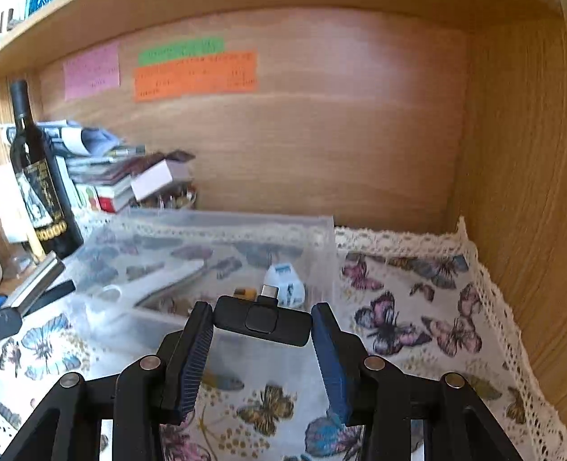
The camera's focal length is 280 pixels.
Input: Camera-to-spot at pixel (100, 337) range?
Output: 21.7 centimetres
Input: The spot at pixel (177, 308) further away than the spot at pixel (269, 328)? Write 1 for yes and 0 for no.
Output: 1
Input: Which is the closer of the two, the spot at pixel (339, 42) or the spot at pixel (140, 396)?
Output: the spot at pixel (140, 396)
